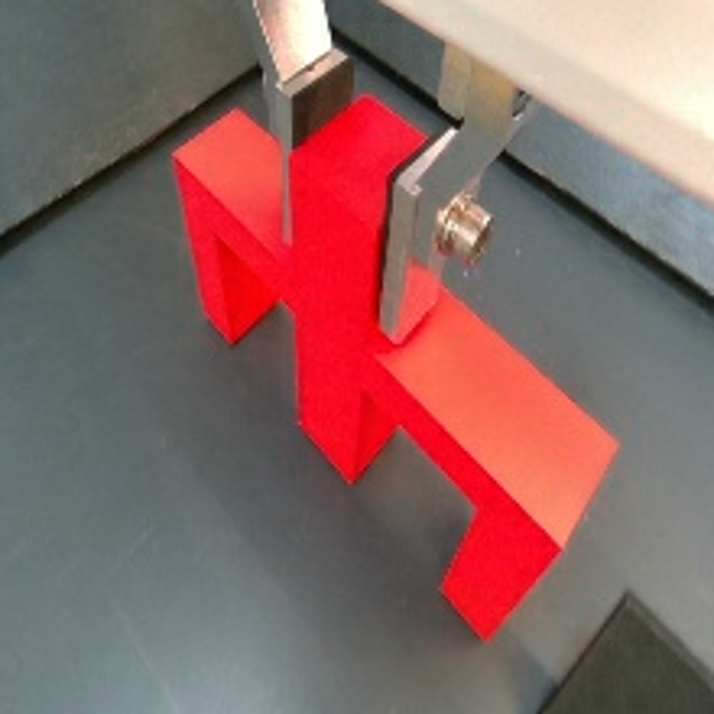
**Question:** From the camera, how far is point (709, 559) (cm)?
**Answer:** Roughly 19.9 centimeters

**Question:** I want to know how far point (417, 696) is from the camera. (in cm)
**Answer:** Roughly 16.9 centimeters

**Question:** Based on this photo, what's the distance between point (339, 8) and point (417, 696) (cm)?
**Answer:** Roughly 31.1 centimeters

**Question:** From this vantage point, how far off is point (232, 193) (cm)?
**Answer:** Roughly 17.4 centimeters

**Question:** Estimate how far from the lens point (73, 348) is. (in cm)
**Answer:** Roughly 22.0 centimeters

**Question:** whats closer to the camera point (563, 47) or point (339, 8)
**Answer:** Point (563, 47)

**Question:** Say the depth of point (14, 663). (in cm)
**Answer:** Roughly 16.2 centimeters

